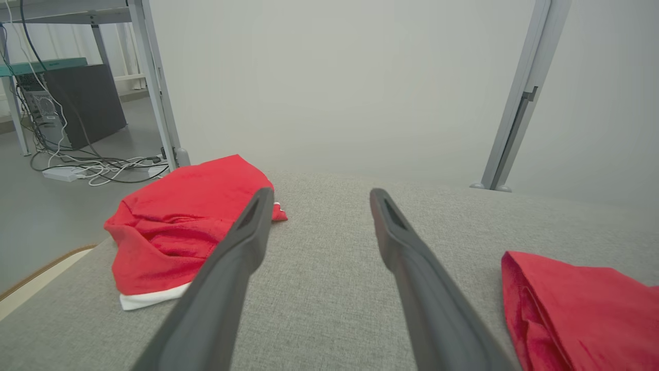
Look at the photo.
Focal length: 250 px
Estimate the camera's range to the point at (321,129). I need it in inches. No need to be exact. about 29 inches
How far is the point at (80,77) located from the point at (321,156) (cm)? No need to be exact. about 170 centimeters
